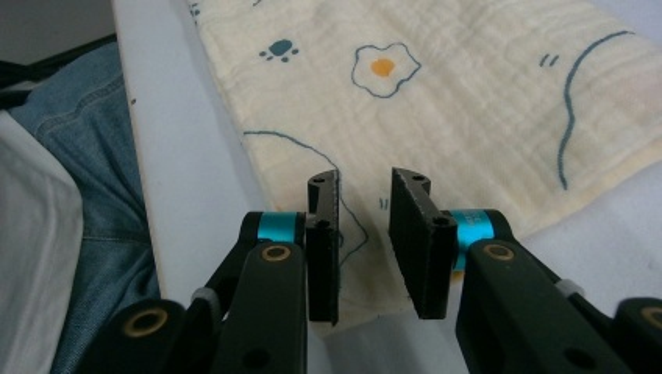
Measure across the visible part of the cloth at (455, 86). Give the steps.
True size ≈ 15.3 cm
Opposite edges: (256, 174), (609, 19)
Size in pixels = √((609 - 256)² + (174 - 19)²) = 386 px
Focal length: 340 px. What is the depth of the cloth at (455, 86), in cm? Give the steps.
Distance = focal length · true size / size in pixels = 340 · 15.3 / 386 = 13.5 cm
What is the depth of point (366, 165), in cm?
12.2
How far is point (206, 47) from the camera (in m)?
0.170
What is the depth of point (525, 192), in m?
0.108
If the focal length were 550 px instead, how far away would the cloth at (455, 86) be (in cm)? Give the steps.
Distance = focal length · true size / size in pixels = 550 · 15.3 / 386 = 21.8 cm
